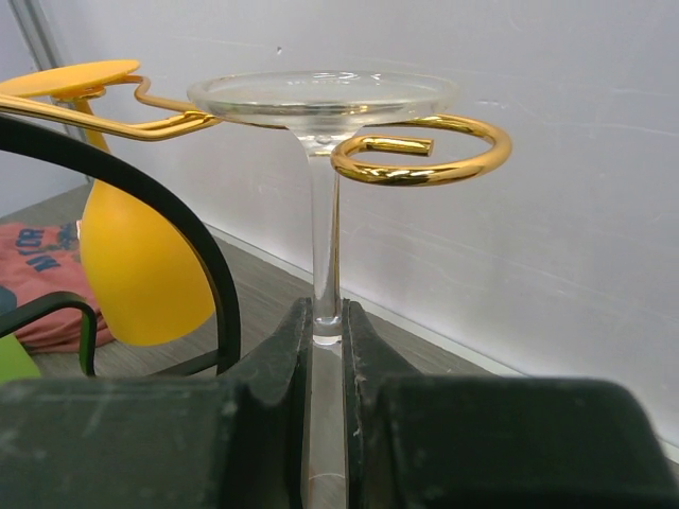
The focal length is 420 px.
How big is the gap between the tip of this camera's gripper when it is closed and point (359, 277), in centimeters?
30.6

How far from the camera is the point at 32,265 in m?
0.474

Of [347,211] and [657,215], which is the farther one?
[347,211]

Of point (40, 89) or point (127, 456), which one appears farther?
point (40, 89)

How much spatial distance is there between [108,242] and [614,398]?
0.262 meters

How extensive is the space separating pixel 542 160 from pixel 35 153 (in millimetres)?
280

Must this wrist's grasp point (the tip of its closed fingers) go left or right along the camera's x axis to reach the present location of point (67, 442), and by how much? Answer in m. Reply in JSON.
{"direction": "left", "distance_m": 0.018}

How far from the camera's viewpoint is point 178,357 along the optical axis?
0.390 meters

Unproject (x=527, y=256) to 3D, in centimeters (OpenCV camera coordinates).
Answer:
(14.9, -0.2, 31.9)

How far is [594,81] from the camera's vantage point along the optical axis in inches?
9.38

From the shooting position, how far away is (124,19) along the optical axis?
0.488m

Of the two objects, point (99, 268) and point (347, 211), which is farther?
point (347, 211)

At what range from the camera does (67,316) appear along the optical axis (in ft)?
1.308

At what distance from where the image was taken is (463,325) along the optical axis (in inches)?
15.55

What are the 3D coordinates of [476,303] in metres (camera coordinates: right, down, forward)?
(0.128, 0.040, 0.372)

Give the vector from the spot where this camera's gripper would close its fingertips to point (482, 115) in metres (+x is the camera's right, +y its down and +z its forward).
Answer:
(0.105, -0.118, 0.138)

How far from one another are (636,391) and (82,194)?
0.763 metres

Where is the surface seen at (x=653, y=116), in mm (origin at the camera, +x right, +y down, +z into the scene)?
(178, -80, 229)

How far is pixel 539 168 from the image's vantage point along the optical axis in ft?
0.922

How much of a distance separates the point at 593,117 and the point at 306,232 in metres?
0.300

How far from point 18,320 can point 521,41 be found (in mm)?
339

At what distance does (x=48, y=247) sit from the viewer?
521 millimetres

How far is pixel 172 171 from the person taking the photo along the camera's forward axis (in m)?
0.596

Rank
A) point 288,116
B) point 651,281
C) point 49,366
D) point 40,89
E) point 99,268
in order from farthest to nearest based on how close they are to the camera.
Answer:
1. point 49,366
2. point 651,281
3. point 99,268
4. point 40,89
5. point 288,116

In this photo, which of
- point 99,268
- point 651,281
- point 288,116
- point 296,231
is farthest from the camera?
point 296,231

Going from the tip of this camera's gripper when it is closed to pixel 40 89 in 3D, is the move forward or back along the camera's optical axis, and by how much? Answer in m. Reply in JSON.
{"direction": "forward", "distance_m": 0.045}

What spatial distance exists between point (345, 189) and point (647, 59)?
245mm
